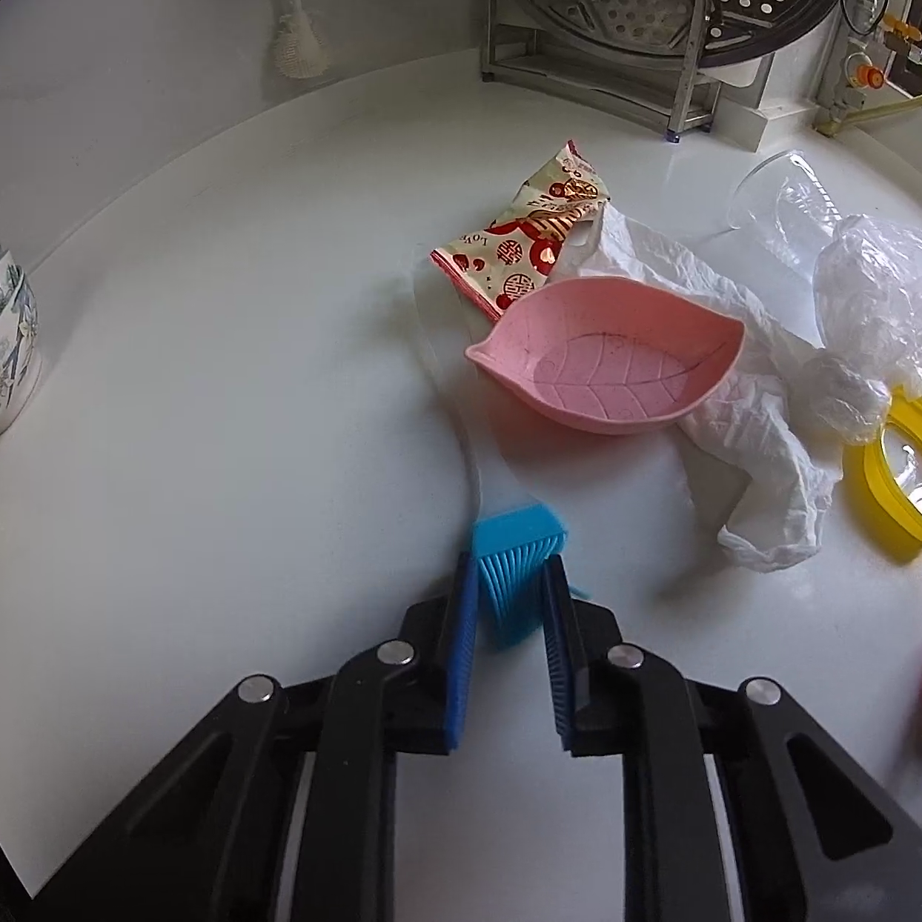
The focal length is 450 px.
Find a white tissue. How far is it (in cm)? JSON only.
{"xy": [742, 425], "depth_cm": 13.6}
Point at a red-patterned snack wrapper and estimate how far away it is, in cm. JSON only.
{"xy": [495, 264], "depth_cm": 16.6}
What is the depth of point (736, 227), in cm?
22.8
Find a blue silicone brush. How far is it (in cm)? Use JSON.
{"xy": [516, 532], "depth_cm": 12.6}
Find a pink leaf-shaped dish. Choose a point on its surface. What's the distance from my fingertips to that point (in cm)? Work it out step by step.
Where the fingertips would meet: at (508, 573), depth ≈ 13.1 cm
Pink leaf-shaped dish: at (606, 354), depth ≈ 16.5 cm
Ahead = object depth − fingertip depth = 16.5 − 13.1 = 3.4 cm
Right of the fingertips ≈ 3.7 cm
Down from the fingertips ≈ -7.3 cm
Distance = √(ahead² + right² + down²) = √(3.4² + 3.7² + (-7.3)²) = 8.9 cm
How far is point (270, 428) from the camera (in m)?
0.15
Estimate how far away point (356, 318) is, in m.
0.18
